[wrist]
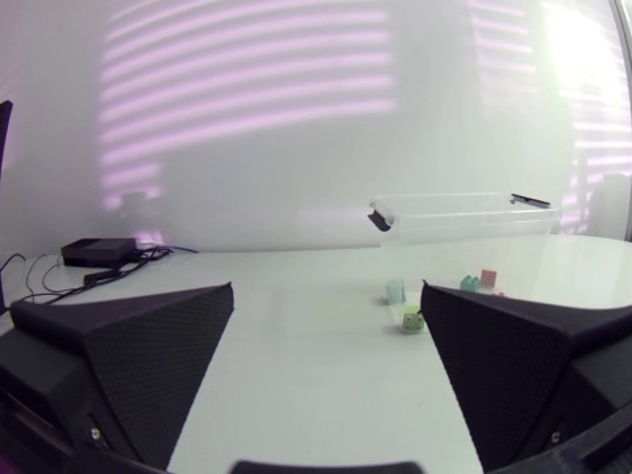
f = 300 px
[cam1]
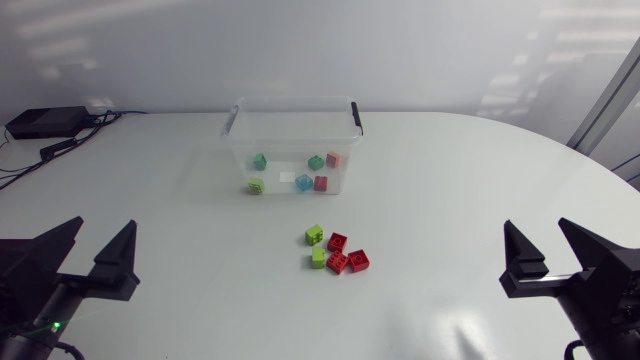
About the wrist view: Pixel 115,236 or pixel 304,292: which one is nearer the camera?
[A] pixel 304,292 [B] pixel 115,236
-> [A] pixel 304,292
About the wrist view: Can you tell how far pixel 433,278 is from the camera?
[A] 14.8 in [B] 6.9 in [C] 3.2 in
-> [A] 14.8 in
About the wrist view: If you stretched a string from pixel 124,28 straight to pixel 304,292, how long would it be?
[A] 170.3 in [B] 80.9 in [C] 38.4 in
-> [C] 38.4 in
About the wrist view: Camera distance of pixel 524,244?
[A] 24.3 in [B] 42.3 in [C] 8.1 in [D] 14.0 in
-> [D] 14.0 in
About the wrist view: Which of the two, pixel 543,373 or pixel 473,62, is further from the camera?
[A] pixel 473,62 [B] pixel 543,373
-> [A] pixel 473,62
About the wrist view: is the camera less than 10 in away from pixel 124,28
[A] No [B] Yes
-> [A] No
